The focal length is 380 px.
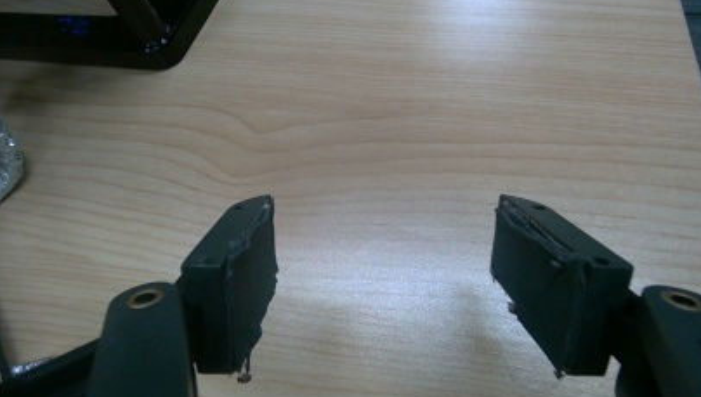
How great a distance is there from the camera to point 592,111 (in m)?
0.164

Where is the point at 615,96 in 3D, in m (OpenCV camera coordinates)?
(0.117, -0.045, 0.166)

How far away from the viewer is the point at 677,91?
0.535 ft

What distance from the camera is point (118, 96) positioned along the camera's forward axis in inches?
8.23

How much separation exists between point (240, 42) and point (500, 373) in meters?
0.208

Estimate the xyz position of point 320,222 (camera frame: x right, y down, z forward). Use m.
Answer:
(-0.013, 0.010, 0.156)

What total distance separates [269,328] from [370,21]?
168mm

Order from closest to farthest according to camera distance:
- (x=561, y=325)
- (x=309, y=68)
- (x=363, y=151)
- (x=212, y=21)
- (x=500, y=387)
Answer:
(x=561, y=325), (x=500, y=387), (x=363, y=151), (x=309, y=68), (x=212, y=21)

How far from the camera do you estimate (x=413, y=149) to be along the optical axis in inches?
6.58

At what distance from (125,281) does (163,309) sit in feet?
0.368

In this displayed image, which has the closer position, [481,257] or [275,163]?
[481,257]

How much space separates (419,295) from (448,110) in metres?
0.087

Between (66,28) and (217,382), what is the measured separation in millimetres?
230

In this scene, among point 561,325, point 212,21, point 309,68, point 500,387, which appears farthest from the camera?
point 212,21

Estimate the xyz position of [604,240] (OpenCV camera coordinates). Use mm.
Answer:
(94, 15, 138)

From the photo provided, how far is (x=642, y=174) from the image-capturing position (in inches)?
5.81

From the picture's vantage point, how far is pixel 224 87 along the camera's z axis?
0.659 ft

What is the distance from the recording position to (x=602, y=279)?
64 millimetres

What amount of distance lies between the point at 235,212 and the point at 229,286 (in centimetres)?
2.5

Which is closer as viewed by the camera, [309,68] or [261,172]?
[261,172]

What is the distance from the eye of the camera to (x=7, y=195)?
0.186 m

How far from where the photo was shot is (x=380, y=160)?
0.547ft

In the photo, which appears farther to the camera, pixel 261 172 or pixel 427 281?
pixel 261 172
